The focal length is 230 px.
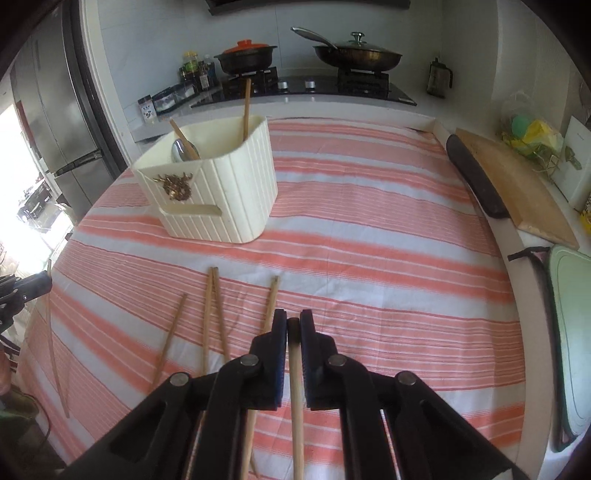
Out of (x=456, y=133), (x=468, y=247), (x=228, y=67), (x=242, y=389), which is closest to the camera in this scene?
(x=242, y=389)

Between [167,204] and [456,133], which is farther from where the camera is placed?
[456,133]

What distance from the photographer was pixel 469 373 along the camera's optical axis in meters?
0.156

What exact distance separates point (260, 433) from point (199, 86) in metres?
1.250

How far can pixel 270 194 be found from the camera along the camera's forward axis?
0.989 ft

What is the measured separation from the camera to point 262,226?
0.945 ft

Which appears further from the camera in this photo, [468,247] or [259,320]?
[468,247]

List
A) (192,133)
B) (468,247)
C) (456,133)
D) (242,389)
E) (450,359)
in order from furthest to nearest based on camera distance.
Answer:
1. (456,133)
2. (192,133)
3. (468,247)
4. (450,359)
5. (242,389)

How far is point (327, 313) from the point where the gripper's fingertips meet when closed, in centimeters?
10.0

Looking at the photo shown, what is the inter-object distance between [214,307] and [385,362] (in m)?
0.185

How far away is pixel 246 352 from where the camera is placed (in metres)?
0.203

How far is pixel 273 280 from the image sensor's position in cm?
24.7

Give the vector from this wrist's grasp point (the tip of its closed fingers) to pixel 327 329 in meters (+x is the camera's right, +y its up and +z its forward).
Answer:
(0.034, -0.036, 0.081)

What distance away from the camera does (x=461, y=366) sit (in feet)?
0.534

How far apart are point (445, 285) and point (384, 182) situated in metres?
0.192

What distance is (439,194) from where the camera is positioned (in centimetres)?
31.7

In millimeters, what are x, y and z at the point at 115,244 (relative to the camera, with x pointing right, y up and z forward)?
(-313, 19, 313)

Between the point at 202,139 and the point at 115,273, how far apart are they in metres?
0.247

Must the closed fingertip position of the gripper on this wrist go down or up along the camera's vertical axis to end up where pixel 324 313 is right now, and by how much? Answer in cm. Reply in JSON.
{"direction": "down", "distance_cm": 2.2}

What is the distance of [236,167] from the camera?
8.06 inches

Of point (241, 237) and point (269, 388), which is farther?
point (241, 237)

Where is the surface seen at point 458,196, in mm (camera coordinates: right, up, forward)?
(297, 104, 314)

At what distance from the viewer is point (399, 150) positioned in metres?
0.411

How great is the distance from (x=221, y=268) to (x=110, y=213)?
0.345 m

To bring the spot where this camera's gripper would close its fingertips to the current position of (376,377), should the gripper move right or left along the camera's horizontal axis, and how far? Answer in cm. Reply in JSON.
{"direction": "right", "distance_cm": 2.8}

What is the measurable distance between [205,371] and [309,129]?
0.527 m

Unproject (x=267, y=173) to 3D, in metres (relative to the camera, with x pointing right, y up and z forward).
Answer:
(-0.031, 0.106, 0.281)
